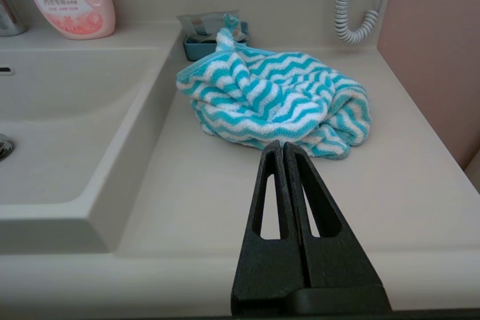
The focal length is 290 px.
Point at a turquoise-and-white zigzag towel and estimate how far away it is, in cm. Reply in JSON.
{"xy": [270, 96], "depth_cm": 30.7}
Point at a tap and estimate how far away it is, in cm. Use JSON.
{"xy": [15, 26], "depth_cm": 46.8}
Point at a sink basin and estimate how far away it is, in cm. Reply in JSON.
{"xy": [76, 98], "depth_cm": 47.3}
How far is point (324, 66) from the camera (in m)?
0.368
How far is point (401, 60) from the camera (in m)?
0.571
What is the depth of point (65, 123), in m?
0.484
